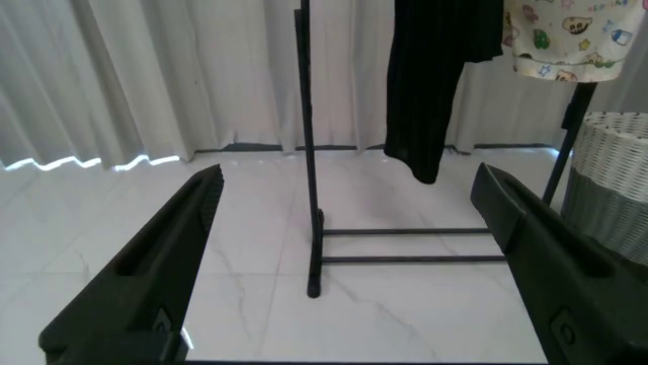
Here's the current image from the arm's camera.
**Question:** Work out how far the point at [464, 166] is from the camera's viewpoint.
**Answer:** The camera is 63.8 inches from the point at [464, 166].

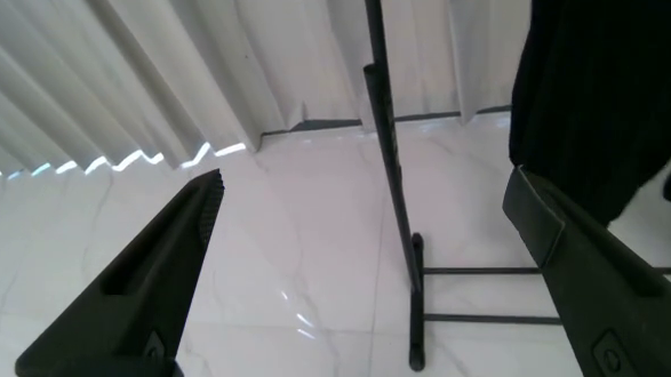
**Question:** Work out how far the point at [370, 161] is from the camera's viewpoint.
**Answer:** The camera is 58.8 inches from the point at [370, 161].

